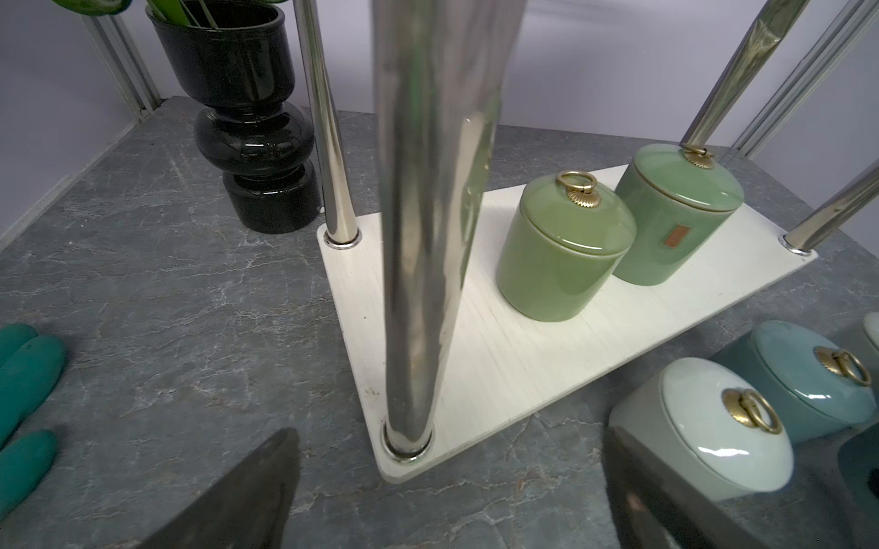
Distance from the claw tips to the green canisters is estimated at 5.0 inches.
